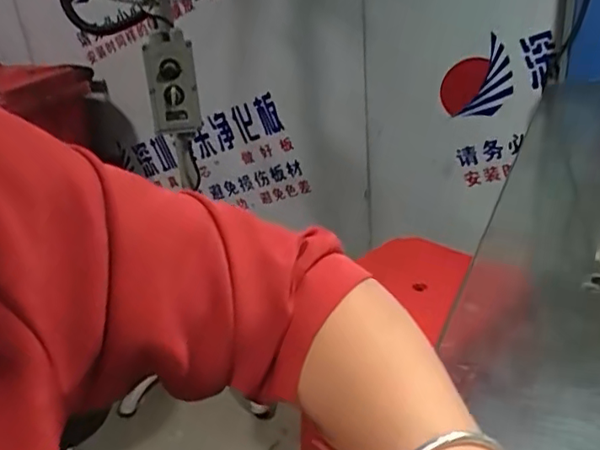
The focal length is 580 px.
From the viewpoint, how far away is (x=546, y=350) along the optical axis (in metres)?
1.078

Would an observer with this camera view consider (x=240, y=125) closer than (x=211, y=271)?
No

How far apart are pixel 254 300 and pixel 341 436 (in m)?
0.077

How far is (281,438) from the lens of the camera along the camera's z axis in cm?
143.8

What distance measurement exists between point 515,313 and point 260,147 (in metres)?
0.999

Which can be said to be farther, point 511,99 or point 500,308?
point 511,99

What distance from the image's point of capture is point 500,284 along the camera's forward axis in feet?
3.292

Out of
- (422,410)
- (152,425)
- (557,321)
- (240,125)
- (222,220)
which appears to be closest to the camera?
(422,410)

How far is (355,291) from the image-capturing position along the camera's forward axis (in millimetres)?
303

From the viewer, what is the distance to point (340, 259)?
1.068 ft

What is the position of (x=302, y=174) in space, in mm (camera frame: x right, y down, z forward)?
(9, -155, 1776)

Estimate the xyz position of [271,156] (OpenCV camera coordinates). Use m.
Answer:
(-0.089, -0.216, 1.807)

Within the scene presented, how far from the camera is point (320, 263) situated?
0.313m

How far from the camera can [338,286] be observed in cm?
30.7

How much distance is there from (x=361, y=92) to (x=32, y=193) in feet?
4.567

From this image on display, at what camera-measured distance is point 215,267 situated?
10.51 inches

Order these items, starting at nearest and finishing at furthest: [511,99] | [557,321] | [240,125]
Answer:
1. [557,321]
2. [511,99]
3. [240,125]

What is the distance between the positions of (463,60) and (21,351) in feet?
4.667

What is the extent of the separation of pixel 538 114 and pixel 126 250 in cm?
111.8

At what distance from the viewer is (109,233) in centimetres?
23.5

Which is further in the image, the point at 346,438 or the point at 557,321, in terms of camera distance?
the point at 557,321

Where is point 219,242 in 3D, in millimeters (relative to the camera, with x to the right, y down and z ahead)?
(-38, 8, 274)

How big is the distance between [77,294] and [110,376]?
0.143 feet
